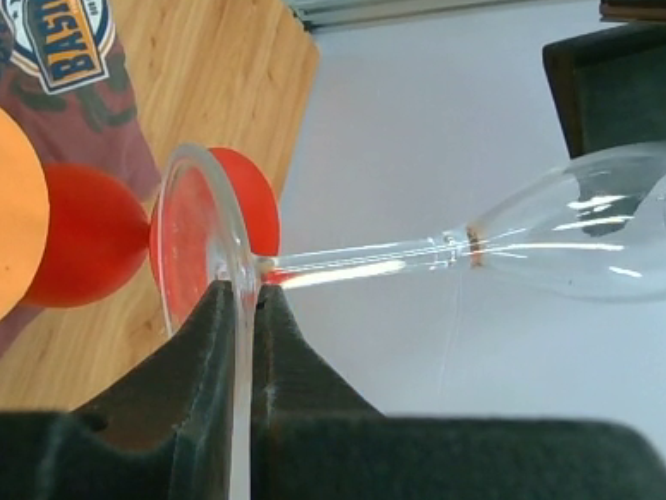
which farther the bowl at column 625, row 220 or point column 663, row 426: Point column 663, row 426.
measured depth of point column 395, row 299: 71.5 centimeters.
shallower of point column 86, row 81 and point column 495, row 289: Point column 86, row 81.
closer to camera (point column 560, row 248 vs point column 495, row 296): Point column 560, row 248.
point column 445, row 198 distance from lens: 73.2 centimeters.
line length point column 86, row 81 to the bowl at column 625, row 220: 43.7 centimeters.
